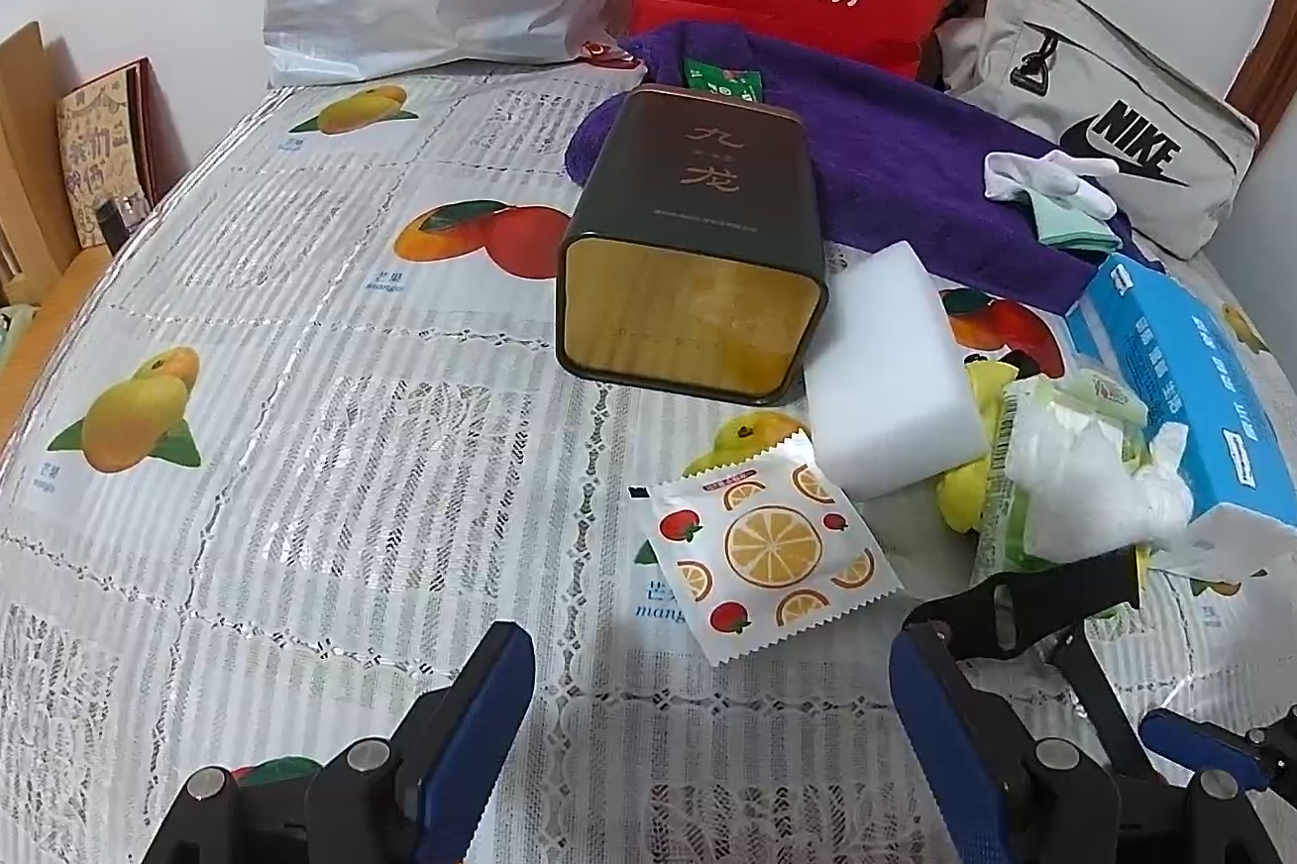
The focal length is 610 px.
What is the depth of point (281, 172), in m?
0.245
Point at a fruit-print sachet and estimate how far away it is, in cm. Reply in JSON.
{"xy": [763, 553], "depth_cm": 17.7}
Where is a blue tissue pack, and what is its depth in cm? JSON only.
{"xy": [1132, 320], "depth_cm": 23.7}
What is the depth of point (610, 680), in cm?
15.4
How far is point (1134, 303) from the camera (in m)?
0.237
